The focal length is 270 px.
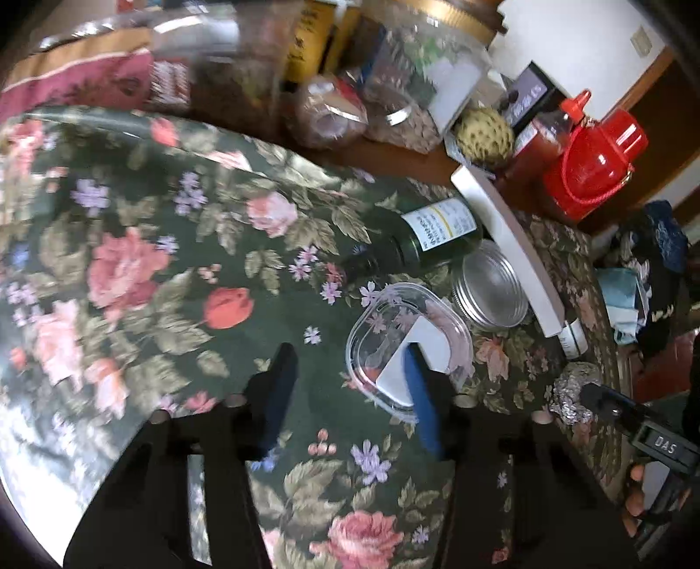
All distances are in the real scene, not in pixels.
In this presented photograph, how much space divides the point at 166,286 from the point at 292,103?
6.29 inches

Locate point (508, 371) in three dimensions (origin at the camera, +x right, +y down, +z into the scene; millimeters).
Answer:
(120, 68, 171)

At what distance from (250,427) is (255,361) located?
63mm

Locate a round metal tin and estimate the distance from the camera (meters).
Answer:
(490, 289), 0.187 meters

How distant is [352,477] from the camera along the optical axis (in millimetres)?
118

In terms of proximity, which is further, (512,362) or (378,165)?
(378,165)

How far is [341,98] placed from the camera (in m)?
0.167

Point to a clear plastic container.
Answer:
(407,342)

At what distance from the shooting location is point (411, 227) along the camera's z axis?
0.146m

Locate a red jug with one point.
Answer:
(595, 166)

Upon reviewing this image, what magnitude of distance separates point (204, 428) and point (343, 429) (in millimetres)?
85

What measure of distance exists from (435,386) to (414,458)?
0.266ft

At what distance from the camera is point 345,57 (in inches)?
8.13

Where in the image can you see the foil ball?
(573,390)

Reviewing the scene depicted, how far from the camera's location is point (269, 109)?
14.9 centimetres

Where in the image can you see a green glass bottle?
[420, 237]

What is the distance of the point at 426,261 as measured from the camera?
0.151m

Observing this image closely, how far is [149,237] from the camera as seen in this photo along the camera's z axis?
130 millimetres

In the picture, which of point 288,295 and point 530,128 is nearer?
point 288,295

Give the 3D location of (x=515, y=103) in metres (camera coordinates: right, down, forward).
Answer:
(0.224, -0.242, 0.254)

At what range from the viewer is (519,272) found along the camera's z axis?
17.7 cm

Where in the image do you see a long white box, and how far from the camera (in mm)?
[508, 245], 179 mm

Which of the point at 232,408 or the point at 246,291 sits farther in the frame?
the point at 246,291
